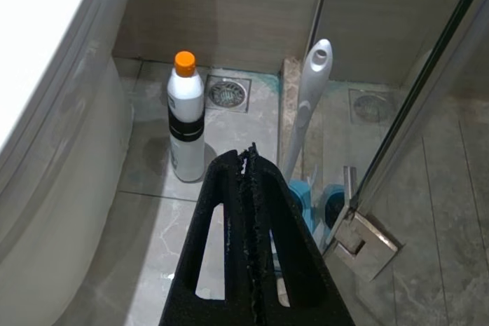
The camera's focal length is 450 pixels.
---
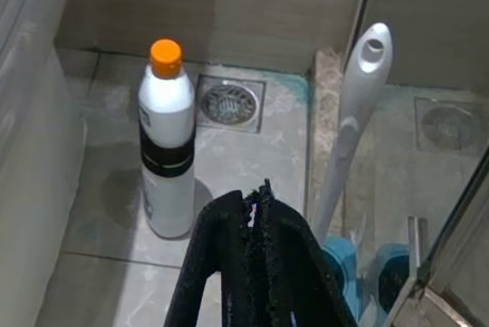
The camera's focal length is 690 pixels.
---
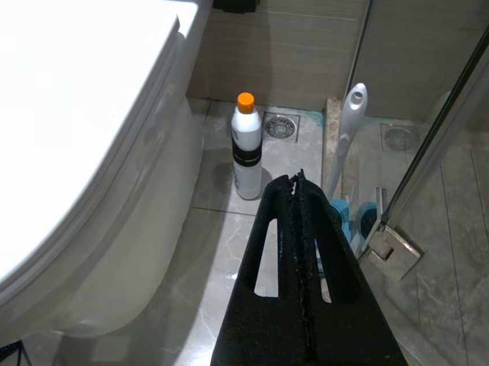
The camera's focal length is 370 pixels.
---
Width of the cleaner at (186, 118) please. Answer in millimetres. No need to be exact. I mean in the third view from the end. 62 mm
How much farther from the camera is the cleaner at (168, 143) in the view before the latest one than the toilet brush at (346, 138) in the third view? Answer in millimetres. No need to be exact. 272 mm
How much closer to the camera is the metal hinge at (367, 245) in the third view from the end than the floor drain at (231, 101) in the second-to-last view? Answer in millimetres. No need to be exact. 555 mm
